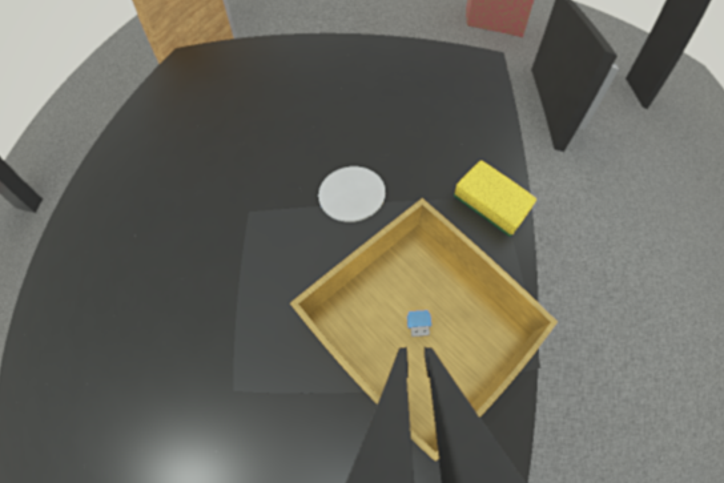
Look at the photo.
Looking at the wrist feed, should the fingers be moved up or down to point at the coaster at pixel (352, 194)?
up
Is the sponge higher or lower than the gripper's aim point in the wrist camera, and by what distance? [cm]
up by 5.6
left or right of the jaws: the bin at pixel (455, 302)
right
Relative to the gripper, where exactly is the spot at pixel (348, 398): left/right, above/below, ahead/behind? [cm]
left by 6.8 / down by 17.7 / forward by 17.3
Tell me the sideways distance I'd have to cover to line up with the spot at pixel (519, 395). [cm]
right by 15.2
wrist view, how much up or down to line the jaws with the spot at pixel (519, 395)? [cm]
down by 18.5
